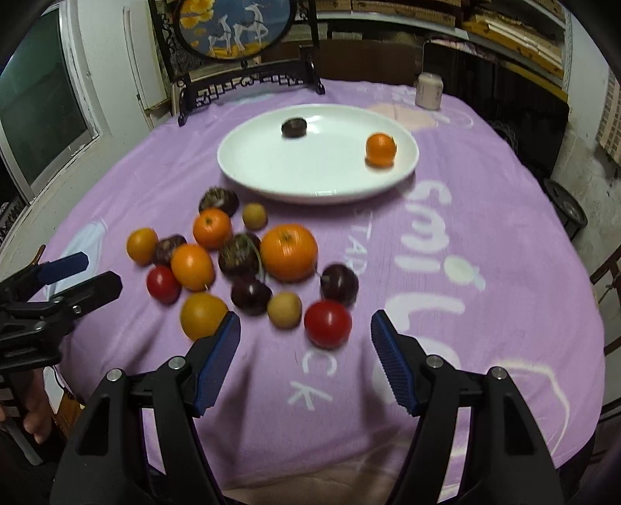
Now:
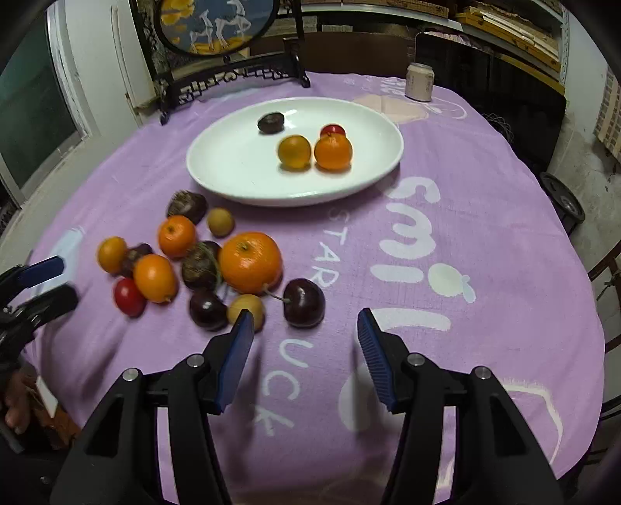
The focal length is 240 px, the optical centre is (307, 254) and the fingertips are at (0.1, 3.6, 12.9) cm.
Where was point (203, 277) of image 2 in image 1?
[243, 265]
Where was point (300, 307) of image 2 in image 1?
[338, 288]
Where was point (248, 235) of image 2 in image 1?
[288, 227]
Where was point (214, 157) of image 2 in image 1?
[244, 157]
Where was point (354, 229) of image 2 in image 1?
[378, 225]
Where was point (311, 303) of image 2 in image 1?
[347, 286]
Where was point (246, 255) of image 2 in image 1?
[288, 244]
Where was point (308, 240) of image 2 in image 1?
[338, 234]
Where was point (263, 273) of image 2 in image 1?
[303, 261]
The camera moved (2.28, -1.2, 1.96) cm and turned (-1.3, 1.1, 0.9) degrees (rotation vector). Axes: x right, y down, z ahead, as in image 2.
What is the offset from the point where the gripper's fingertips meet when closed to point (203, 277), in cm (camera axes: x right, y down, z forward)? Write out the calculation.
Match in image 1: (243, 265)
Lens distortion: too large to triangulate
Estimated depth ~ 16.2 cm
Right of the camera ~ -7.6 cm
Down from the camera ~ 1.7 cm
Offset = (right, down, depth) - fingertips = (-7.6, 1.7, 16.2) - (0.1, 3.6, 12.9) = (-7.7, -1.9, 3.3) cm
If I closed now, would that point be between the fingertips? no
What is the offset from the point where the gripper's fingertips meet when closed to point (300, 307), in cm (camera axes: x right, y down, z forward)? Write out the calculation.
Match in image 1: (338, 288)
Lens distortion: small
Without the rotation = (338, 288) rotated by (1.3, -1.1, -0.9) degrees = (334, 282)
Shift in x = 334 - 300 = 34 px
Pixels from centre = 334 - 307 = 27 px
Depth = (focal length * move right - pixels from centre * move ahead) / shift = (240 * 2.28 - 27 * 1.96) / 34 = (547.2 - 52.92) / 34 = 494.28 / 34 = 14.5 cm
Right of the camera = (x - centre x) * depth / focal length = (300 - 307) * 14.5 / 240 = -0.4 cm
Down from the camera = (y - centre y) * depth / focal length = (307 - 254) * 14.5 / 240 = 3.2 cm
Offset = (right, down, depth) - fingertips = (-0.4, 3.2, 14.5) - (0.1, 3.6, 12.9) = (-0.5, -0.4, 1.6) cm
If I closed now, would that point be between the fingertips? no
